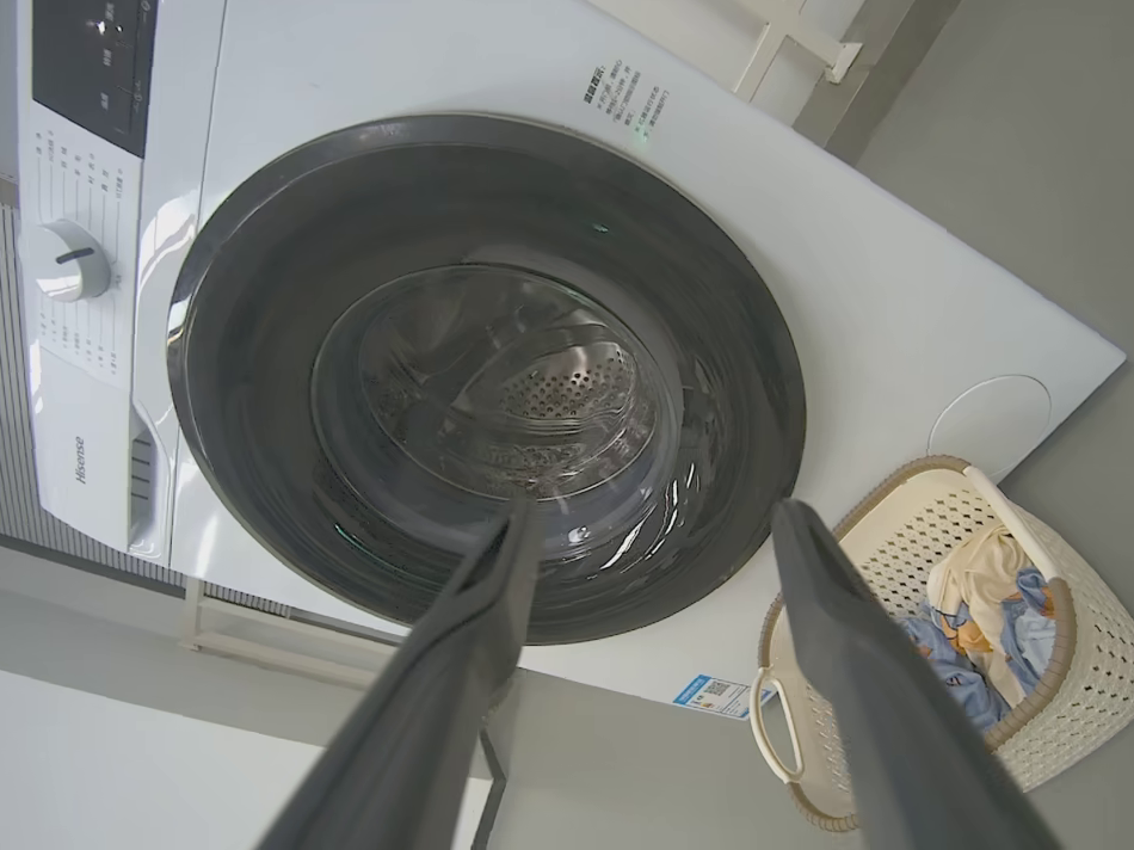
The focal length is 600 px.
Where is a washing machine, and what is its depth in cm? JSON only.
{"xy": [447, 272], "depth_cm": 38.9}
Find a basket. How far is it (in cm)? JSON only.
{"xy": [941, 502], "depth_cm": 49.4}
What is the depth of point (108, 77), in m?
0.324
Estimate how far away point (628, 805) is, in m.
0.932
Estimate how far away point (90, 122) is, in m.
0.337
